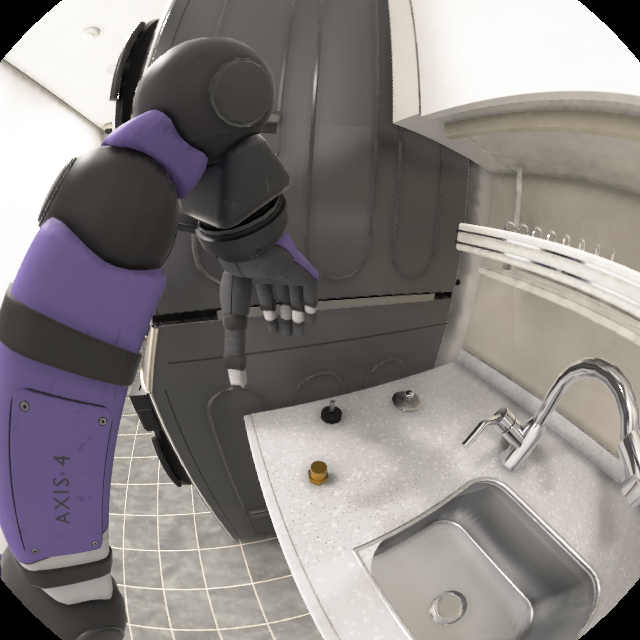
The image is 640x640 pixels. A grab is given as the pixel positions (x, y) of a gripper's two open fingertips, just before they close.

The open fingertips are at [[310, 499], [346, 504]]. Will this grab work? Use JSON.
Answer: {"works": false, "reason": "misses"}

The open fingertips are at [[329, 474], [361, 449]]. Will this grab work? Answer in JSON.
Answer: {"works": false, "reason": "finger_hits_object"}

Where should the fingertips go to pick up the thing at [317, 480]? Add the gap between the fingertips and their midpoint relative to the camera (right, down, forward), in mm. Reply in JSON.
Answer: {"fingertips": [[301, 475], [335, 477]], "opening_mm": 50, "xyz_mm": [-3, 229, 312]}

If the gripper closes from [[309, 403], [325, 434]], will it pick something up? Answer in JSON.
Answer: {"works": false, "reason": "misses"}

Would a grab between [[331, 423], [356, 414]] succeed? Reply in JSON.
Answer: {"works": false, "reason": "slips"}

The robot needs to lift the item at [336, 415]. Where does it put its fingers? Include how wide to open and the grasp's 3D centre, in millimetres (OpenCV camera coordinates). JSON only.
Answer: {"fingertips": [[315, 412], [347, 415]], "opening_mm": 59, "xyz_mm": [21, 175, 437]}

